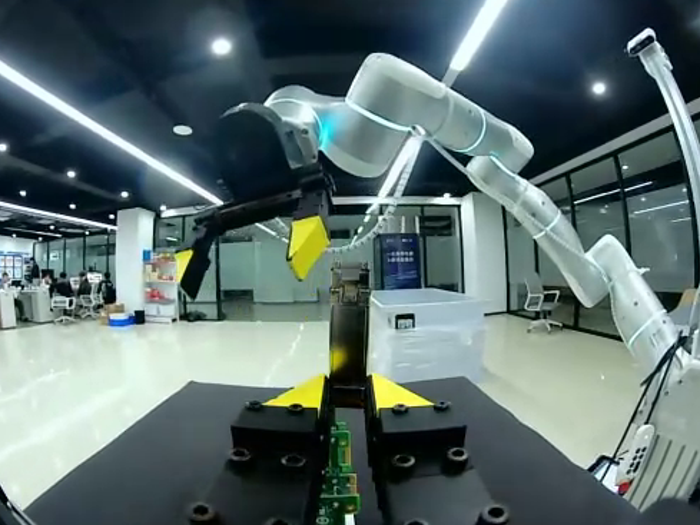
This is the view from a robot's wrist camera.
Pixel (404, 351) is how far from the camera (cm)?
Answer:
About 226 centimeters.
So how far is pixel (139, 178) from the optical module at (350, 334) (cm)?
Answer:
About 551 centimeters.
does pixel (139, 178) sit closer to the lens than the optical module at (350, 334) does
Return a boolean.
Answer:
False
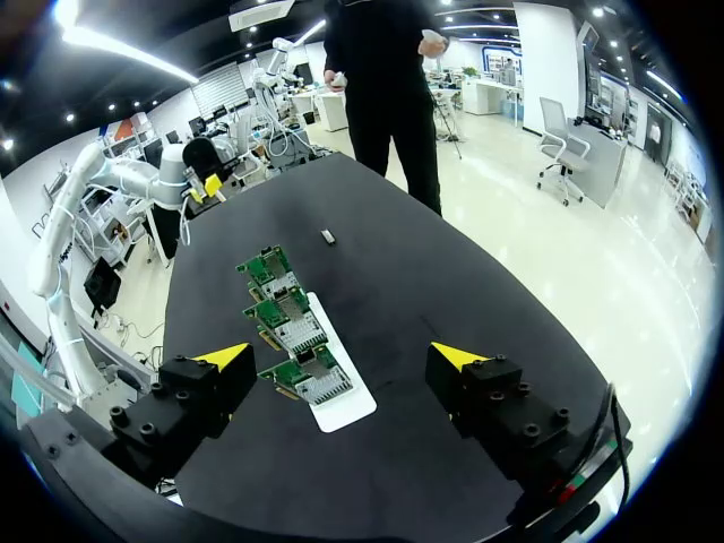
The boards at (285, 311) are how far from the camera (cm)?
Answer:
About 24 centimeters.
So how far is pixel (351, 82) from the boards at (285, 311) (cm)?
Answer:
About 104 centimeters.
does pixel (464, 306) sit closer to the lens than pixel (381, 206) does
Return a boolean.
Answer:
True
